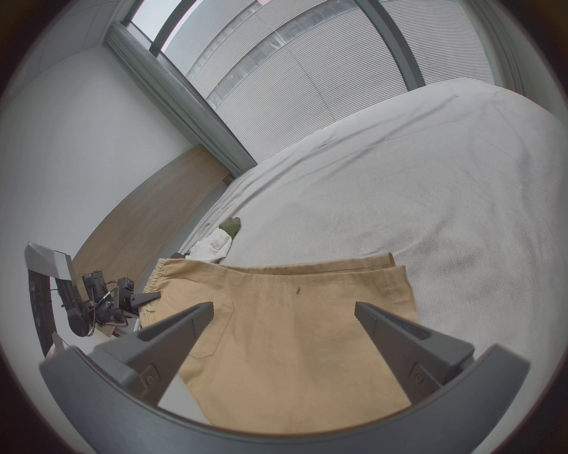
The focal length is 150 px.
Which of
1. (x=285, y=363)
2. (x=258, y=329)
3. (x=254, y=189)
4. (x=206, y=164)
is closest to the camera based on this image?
(x=285, y=363)

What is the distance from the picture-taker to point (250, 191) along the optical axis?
2.312 feet

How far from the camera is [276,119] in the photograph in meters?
1.006

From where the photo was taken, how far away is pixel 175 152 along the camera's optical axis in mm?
1029

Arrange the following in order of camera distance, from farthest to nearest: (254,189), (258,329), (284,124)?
1. (284,124)
2. (254,189)
3. (258,329)

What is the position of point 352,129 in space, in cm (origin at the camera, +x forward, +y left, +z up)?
(50.4, -26.9, 38.2)

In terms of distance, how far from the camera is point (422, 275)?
0.380 ft

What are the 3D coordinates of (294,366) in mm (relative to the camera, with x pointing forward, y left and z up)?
(128, -12, -147)

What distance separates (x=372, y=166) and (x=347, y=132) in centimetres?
33.7

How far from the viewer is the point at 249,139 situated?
3.845ft

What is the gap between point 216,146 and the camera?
44.97 inches

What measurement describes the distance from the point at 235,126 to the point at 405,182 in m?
1.342

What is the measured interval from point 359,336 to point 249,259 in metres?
0.261

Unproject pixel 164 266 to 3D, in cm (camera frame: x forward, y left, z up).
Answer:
(27.2, 25.4, -8.2)

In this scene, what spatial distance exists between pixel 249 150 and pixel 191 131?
1.749ft

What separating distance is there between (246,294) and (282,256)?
3.53 inches

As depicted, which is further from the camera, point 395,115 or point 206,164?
point 206,164

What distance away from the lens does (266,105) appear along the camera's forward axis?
943mm

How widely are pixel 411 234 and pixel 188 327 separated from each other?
22.2cm

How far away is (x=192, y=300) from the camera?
0.229 meters

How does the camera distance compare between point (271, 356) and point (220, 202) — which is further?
point (220, 202)

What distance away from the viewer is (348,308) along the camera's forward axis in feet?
0.467

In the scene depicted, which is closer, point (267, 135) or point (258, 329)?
point (258, 329)
